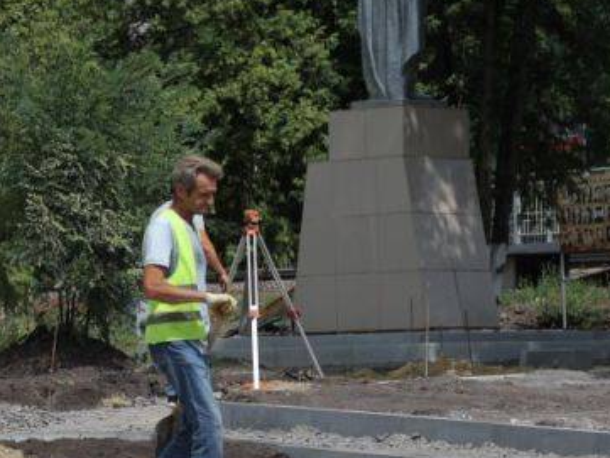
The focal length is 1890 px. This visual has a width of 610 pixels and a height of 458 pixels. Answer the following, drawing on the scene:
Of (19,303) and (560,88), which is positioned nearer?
(19,303)

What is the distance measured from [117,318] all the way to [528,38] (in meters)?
9.75

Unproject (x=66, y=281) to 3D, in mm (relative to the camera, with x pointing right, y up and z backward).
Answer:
(-2659, -587, -21298)

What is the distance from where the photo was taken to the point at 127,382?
62.5 ft

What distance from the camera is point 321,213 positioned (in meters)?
23.3

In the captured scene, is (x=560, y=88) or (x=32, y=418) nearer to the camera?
(x=32, y=418)

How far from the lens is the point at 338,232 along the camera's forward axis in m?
23.2

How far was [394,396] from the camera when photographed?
15.8 m

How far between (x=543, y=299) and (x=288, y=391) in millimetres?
18019

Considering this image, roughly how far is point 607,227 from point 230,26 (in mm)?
8518

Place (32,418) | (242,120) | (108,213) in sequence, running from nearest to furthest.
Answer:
(32,418) → (108,213) → (242,120)

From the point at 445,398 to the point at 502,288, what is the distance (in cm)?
2622

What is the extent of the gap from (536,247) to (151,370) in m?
23.0

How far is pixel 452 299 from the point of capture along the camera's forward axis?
2266 centimetres

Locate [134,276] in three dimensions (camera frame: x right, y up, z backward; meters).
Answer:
(-1.94, -0.54, -21.67)

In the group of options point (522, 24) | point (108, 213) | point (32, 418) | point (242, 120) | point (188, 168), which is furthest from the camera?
point (242, 120)

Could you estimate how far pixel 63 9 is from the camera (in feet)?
125

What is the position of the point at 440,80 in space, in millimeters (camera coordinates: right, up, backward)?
(2360, 2596, -32925)

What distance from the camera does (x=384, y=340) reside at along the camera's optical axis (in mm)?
22155

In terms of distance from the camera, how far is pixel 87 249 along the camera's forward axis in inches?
831

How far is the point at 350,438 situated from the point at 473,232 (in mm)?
9724

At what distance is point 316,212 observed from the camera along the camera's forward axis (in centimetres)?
2334

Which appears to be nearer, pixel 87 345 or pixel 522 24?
pixel 87 345
